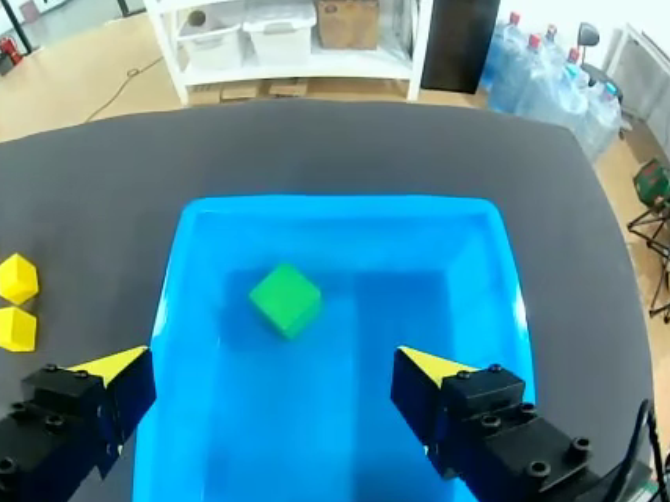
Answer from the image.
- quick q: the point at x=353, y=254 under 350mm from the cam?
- Yes
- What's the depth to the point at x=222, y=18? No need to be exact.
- 1017mm
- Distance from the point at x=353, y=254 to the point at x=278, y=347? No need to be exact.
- 71mm
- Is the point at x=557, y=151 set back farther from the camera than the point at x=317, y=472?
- Yes
